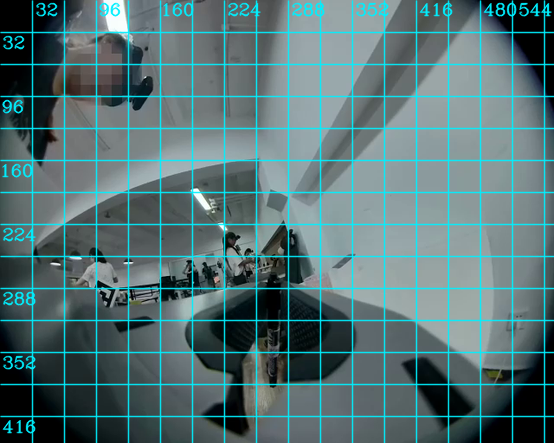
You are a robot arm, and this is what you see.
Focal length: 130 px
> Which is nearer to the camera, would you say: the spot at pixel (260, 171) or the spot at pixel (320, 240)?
The spot at pixel (320, 240)
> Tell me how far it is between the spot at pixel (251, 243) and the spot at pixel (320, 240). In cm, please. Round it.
Around 417 centimeters
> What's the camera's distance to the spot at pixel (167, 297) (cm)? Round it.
Around 257 centimeters
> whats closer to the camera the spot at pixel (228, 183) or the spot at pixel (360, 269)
The spot at pixel (360, 269)
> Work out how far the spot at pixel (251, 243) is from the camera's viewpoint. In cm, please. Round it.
Around 506 centimeters
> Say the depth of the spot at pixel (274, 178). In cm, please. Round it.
Around 136 centimeters
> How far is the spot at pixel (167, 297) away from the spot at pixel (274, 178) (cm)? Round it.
Around 402 centimeters
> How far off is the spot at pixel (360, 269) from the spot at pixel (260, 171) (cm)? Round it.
Around 149 centimeters
